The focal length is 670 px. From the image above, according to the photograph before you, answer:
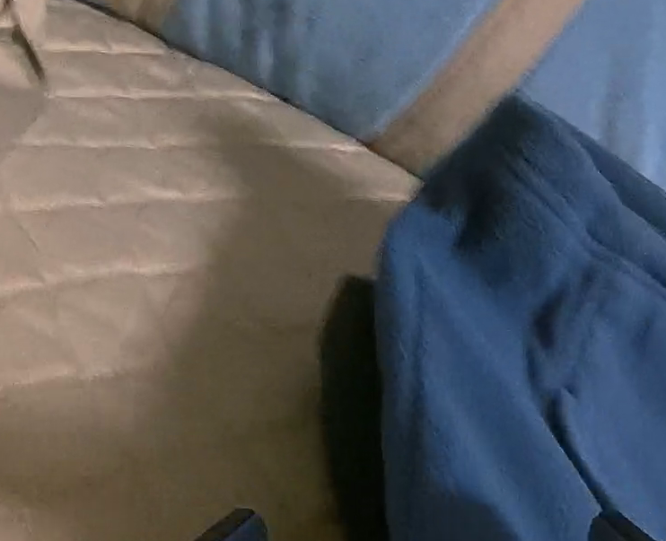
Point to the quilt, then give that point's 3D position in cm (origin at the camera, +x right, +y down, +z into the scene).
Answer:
(13, 274), at (-12.0, -0.2, 22.7)

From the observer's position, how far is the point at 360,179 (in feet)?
1.278

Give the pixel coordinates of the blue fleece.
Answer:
(579, 417)

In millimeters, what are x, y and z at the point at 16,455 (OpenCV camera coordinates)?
(-99, 52, 180)

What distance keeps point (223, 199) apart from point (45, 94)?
4.29 inches

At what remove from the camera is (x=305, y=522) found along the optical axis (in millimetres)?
214

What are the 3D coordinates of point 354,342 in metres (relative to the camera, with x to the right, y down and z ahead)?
(0.009, 0.030, 0.277)

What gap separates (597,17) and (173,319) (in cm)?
29.7

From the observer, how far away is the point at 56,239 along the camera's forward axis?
248 mm

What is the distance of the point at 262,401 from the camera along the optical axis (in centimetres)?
24.4

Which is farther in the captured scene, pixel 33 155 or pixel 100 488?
pixel 33 155

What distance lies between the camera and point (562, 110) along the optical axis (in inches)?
14.98

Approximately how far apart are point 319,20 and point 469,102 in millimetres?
102

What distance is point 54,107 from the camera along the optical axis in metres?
0.300

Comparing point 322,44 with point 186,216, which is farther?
point 322,44

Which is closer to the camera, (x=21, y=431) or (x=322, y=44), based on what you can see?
(x=21, y=431)

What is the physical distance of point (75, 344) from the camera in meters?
0.221

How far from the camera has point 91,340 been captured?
0.739 ft

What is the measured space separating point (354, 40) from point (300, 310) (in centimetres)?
16.7
